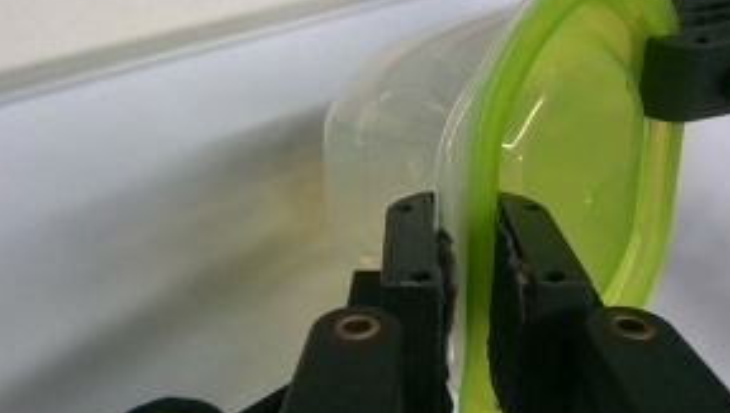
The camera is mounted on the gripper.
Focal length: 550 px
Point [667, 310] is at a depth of 0.23m.
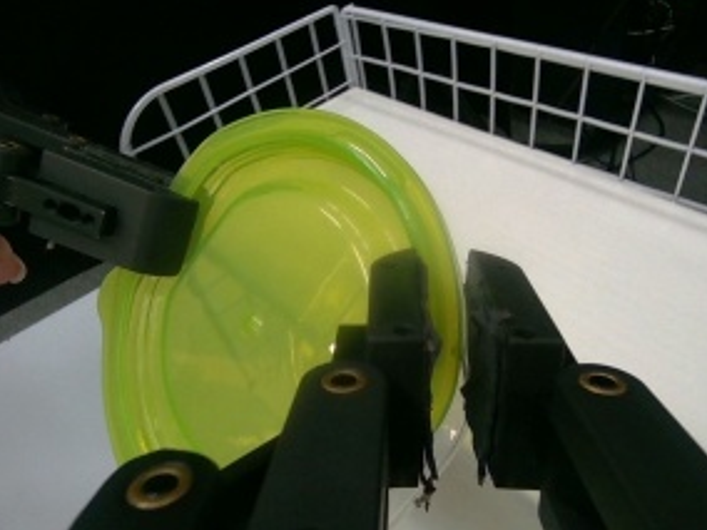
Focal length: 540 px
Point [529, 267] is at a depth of 0.22m.
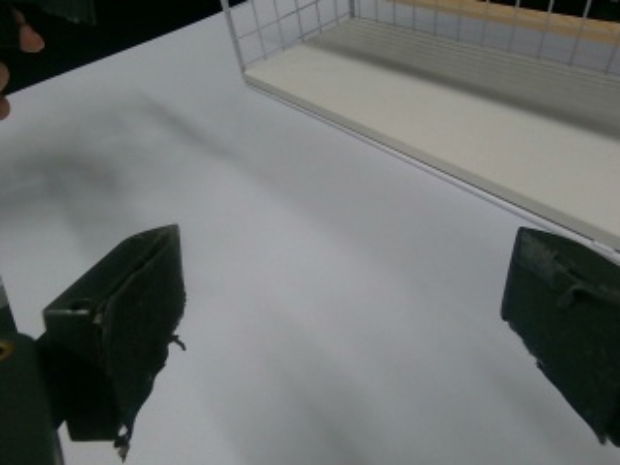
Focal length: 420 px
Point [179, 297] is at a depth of 0.09m.
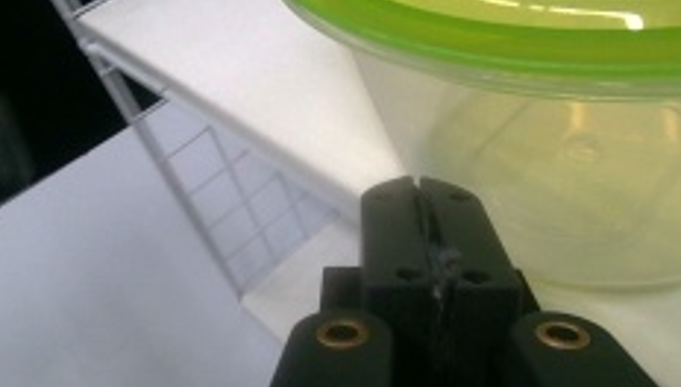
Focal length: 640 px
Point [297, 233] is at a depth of 0.41m.
